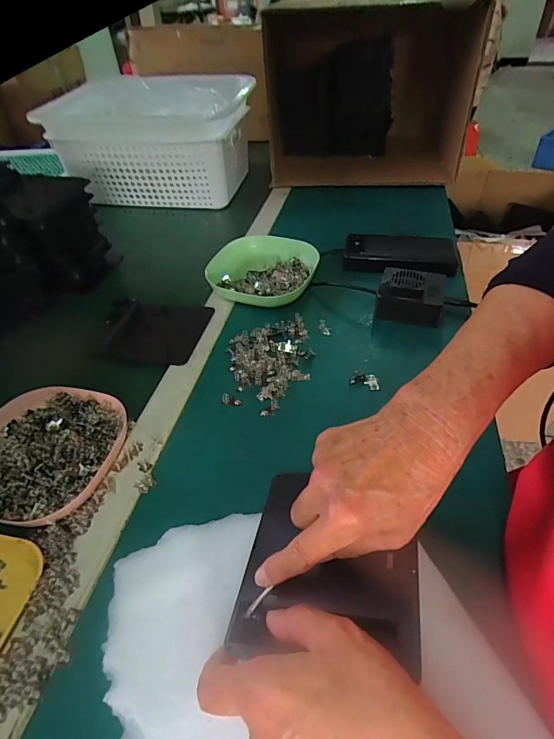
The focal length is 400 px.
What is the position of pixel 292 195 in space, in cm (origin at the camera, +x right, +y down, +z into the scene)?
(3.3, -36.0, 83.7)

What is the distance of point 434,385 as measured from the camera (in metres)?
0.26

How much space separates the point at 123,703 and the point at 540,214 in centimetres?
146.6

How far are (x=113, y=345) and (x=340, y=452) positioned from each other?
1.137 ft

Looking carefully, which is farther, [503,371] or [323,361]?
[323,361]

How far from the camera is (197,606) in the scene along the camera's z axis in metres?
0.27

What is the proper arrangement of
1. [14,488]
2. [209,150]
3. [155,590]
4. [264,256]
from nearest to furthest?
[155,590] → [14,488] → [264,256] → [209,150]

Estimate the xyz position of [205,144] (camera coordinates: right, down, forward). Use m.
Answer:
(-0.122, -0.383, 0.688)

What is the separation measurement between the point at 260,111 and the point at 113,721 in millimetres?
1122

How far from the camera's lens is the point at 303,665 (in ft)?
0.63

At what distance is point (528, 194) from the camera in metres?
1.16

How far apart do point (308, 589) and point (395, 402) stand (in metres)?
0.13

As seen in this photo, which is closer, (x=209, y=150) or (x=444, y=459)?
(x=444, y=459)

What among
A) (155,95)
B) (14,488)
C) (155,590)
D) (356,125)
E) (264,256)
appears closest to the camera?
(155,590)

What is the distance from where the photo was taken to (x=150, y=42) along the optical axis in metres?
1.02

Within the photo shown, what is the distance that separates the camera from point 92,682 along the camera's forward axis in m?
0.25

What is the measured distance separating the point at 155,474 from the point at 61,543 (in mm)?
85

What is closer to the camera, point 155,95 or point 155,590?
point 155,590

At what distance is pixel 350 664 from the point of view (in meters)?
0.19

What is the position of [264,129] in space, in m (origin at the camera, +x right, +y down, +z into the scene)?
(-0.033, -0.631, 1.063)

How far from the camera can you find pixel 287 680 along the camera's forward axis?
186 mm

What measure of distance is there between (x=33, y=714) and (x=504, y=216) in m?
1.46

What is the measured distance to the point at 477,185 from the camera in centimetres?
122.6
